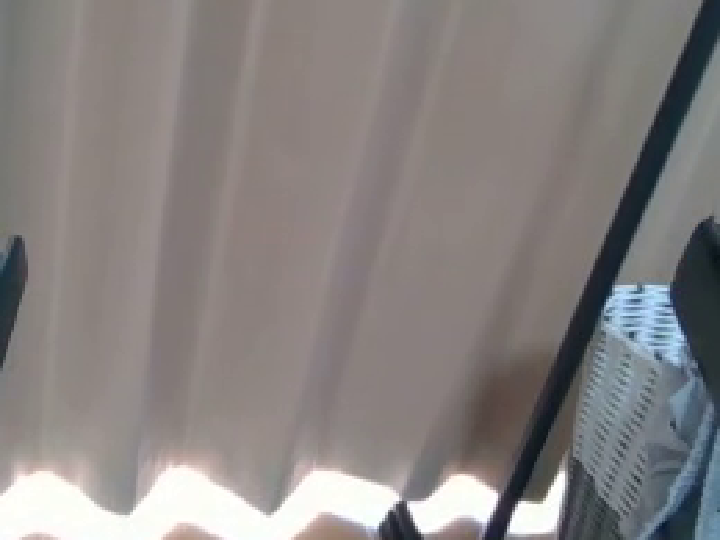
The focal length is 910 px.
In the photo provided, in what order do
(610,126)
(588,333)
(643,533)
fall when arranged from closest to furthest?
1. (643,533)
2. (588,333)
3. (610,126)

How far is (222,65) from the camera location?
0.822 m

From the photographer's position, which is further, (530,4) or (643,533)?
(530,4)

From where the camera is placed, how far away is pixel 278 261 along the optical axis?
3.097 ft

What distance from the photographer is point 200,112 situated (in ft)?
2.718

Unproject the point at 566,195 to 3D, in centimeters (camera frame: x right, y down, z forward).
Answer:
(21.8, -8.2, 101.4)

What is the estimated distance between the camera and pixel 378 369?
107.7 centimetres

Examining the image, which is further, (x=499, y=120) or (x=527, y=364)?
(x=527, y=364)

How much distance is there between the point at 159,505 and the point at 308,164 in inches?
18.05

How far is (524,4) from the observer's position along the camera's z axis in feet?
2.929

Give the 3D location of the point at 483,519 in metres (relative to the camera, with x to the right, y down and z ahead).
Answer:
(0.155, 0.325, 1.198)

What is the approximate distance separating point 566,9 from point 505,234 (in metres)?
0.241

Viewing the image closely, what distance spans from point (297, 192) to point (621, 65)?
355 mm

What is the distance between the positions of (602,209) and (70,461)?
0.663m

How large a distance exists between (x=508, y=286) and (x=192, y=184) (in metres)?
0.387

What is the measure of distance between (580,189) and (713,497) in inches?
17.62

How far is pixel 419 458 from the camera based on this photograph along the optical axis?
1.143 m

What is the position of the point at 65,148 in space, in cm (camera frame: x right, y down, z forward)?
(-27.5, -11.3, 81.8)

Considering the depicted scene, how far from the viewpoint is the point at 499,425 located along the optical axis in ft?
3.798

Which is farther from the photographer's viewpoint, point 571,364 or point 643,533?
point 571,364

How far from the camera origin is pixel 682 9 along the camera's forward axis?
943mm

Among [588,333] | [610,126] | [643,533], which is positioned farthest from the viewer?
[610,126]

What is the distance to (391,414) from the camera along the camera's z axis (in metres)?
1.111
